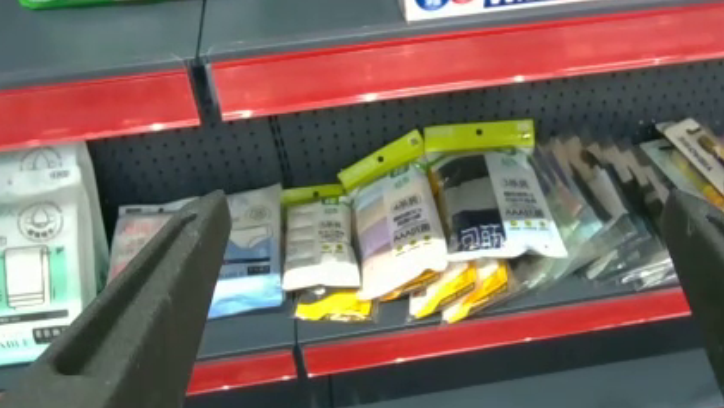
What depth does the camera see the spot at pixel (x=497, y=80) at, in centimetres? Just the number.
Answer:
41.0
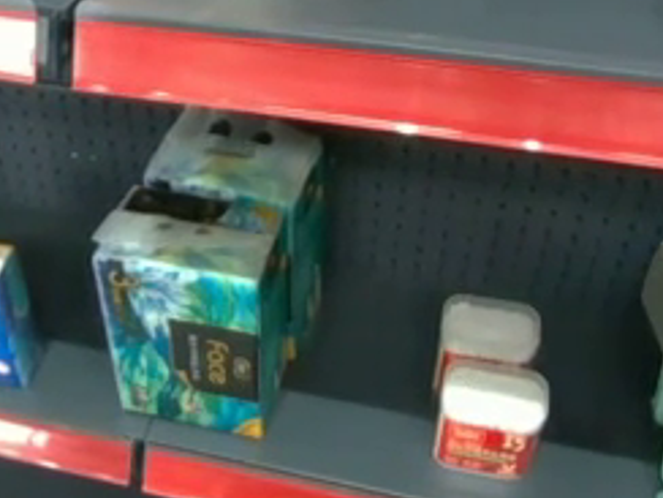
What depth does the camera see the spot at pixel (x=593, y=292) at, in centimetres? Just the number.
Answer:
87.4
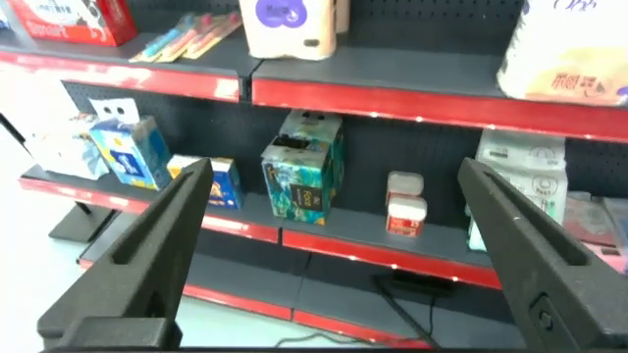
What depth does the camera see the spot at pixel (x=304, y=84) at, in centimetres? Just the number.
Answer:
49.3
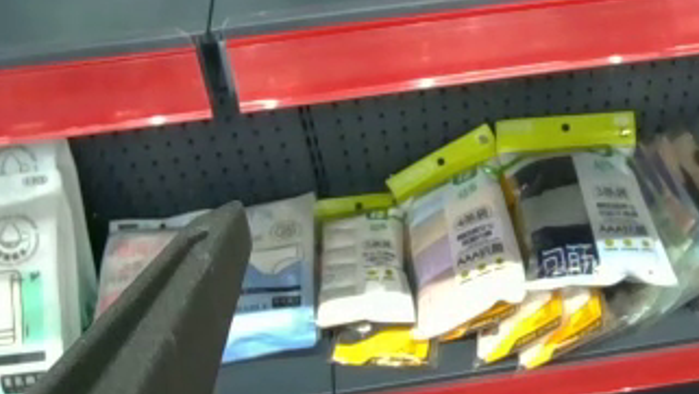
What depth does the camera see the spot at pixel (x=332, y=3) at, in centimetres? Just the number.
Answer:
41.2
